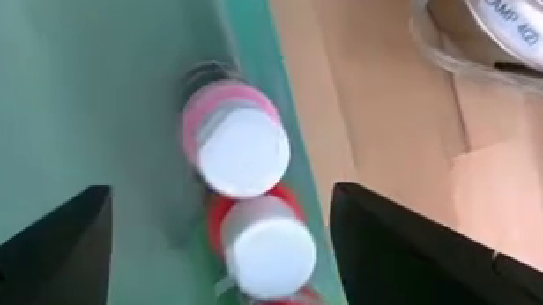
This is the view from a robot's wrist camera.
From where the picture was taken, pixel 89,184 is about 25.9 cm away.
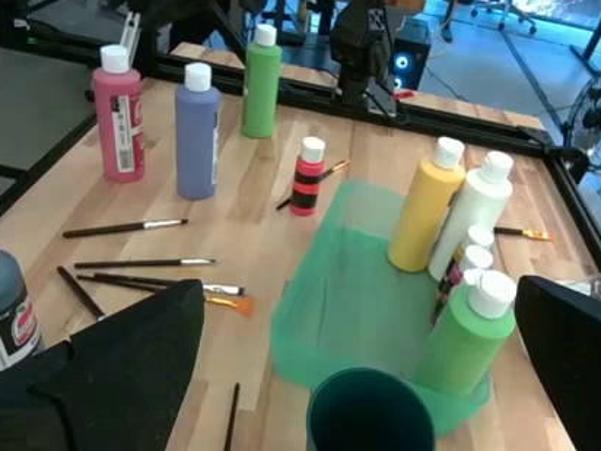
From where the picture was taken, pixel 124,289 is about 48.1 cm away.
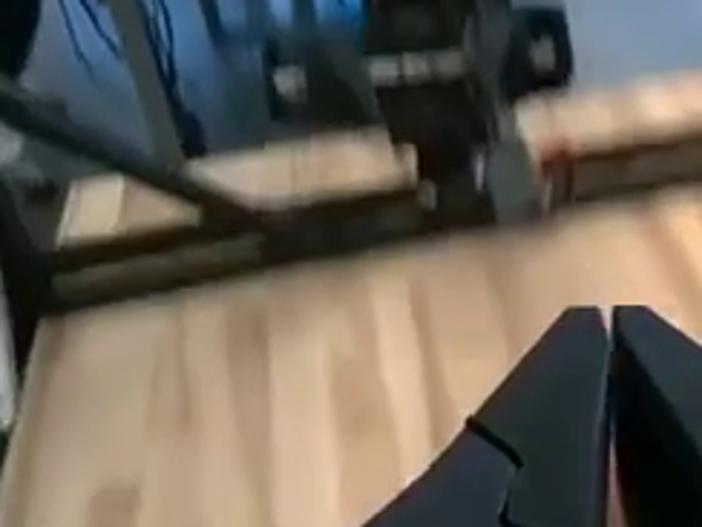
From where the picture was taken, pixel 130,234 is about 88.6 cm away.
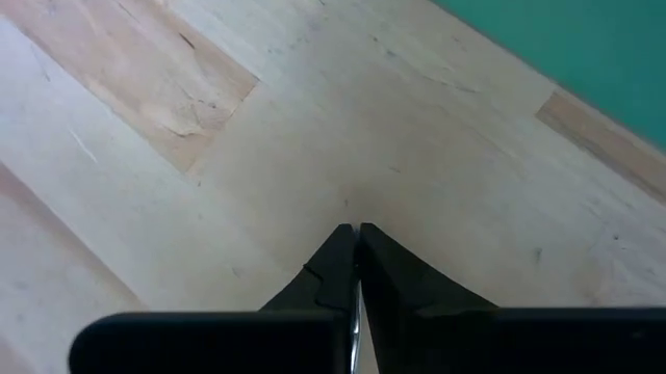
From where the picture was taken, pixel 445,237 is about 9.8 cm away.
